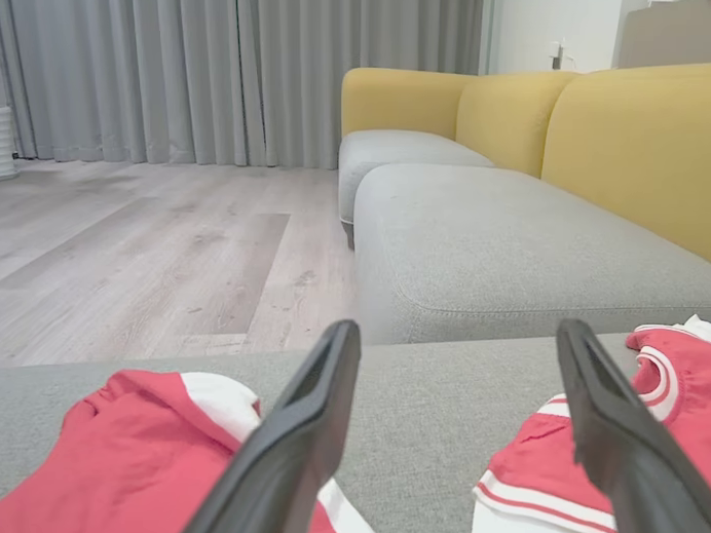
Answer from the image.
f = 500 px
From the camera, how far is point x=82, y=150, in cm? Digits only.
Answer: 357.5
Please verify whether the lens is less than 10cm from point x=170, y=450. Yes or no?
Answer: No.
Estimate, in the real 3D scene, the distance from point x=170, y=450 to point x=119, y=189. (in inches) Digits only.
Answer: 109.5
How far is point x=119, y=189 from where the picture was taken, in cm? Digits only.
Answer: 277.3
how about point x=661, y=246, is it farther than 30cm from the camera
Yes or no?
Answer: Yes.
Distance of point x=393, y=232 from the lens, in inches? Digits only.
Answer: 34.1
